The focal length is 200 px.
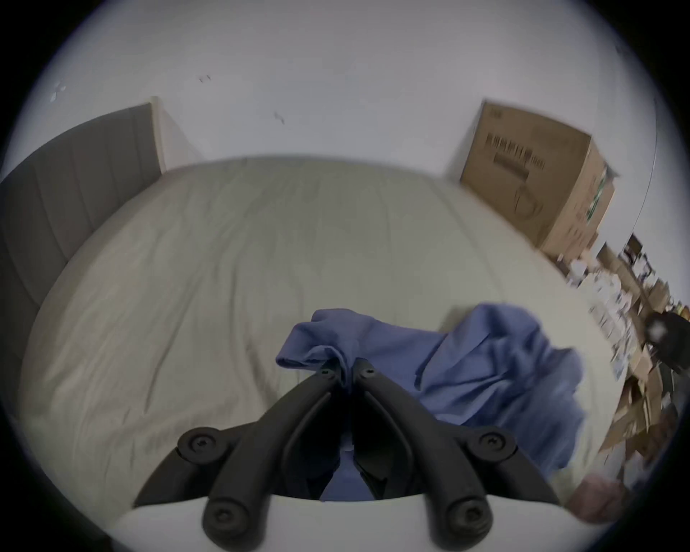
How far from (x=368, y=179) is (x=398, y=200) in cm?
15.6

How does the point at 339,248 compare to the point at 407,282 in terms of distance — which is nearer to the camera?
the point at 407,282

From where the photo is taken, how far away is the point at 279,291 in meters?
0.240

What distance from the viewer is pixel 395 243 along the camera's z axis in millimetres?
357

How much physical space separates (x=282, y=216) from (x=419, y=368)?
0.337 meters

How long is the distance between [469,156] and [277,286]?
113.5cm

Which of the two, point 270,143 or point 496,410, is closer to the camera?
point 496,410

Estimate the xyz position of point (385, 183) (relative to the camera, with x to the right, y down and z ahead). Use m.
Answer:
(0.129, -0.304, 0.613)

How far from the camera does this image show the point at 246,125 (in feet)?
2.059

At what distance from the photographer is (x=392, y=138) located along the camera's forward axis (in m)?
0.765

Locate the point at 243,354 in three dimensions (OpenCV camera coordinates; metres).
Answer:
(-0.101, 0.077, 0.177)

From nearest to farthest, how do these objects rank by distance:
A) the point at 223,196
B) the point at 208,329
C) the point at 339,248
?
the point at 208,329
the point at 339,248
the point at 223,196

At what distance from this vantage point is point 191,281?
22.6 cm

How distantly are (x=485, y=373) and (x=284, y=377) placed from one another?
8.47 inches

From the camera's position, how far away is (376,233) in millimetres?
370

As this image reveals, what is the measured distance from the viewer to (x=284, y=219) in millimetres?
358

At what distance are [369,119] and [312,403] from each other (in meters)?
0.957

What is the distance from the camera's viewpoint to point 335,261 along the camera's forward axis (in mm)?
296

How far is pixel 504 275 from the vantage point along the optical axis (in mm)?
353

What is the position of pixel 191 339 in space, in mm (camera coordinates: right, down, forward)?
(-166, 68, 173)

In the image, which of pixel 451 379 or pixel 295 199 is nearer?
pixel 451 379

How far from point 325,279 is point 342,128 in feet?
2.522

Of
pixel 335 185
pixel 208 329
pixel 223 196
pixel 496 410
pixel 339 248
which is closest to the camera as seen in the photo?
pixel 496 410
